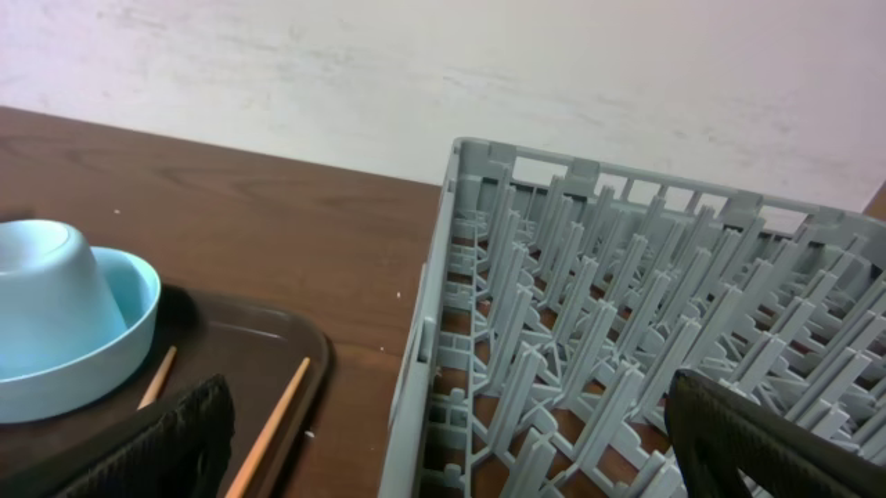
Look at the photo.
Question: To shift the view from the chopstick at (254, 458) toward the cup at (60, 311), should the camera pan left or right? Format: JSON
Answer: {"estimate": "left"}

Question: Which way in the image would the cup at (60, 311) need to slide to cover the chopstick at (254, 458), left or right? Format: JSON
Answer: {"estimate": "right"}

